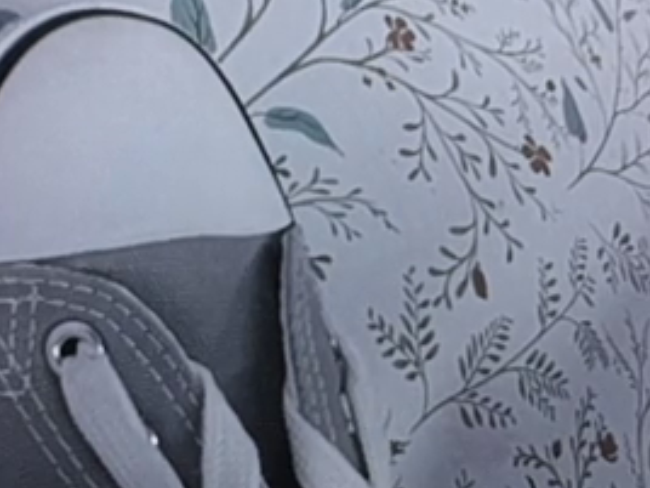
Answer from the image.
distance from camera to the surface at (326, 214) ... 23.1 cm.
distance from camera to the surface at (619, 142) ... 37.7 cm.
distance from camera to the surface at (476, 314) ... 25.7 cm.
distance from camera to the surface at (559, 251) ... 30.3 cm.
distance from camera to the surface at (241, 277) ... 14.1 cm.
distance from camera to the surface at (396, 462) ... 21.3 cm.
